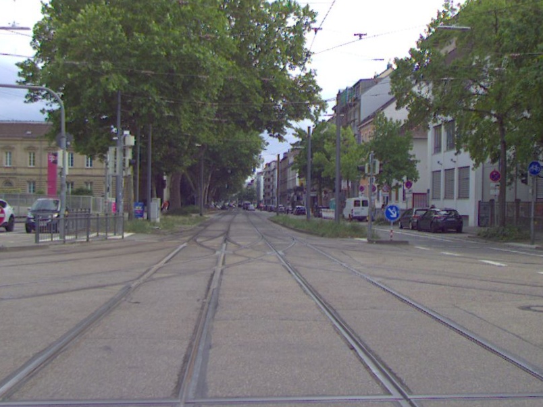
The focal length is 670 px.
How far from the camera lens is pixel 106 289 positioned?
1078cm

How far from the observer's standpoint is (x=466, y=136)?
42437 millimetres

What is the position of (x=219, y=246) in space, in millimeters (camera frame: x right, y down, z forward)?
(-1721, 1337, 21943)

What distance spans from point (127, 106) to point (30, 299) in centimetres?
2786

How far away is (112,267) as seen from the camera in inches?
562

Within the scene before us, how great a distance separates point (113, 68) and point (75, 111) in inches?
109

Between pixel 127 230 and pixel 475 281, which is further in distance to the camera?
pixel 127 230

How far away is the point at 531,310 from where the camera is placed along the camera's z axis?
942 centimetres

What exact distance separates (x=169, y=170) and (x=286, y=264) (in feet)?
114

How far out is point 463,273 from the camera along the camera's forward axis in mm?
14399

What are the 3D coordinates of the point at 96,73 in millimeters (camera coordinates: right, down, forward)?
(-8415, -6010, 31890)

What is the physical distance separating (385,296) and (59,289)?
17.1 feet

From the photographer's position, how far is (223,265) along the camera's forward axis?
1523 centimetres

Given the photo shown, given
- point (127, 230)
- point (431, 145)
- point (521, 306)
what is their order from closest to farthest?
1. point (521, 306)
2. point (127, 230)
3. point (431, 145)

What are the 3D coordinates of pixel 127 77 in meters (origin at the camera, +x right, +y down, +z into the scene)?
(-6.78, -5.66, 31.13)

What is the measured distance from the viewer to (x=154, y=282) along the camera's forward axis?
1177 centimetres

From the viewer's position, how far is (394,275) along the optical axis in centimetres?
1363

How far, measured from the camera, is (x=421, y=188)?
2545 inches

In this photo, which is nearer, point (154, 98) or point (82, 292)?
point (82, 292)

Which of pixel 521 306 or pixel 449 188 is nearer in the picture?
pixel 521 306

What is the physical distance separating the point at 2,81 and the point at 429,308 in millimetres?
19453

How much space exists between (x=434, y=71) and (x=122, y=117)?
17.9m

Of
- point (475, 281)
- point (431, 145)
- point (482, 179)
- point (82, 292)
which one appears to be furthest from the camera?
point (431, 145)
